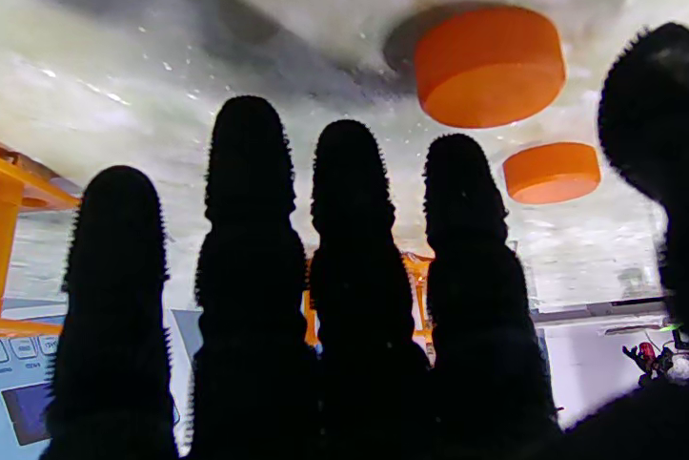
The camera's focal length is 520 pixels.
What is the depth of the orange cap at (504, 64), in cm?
11.0
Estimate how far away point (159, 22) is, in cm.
10.8
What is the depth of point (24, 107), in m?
0.139
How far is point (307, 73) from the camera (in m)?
0.130
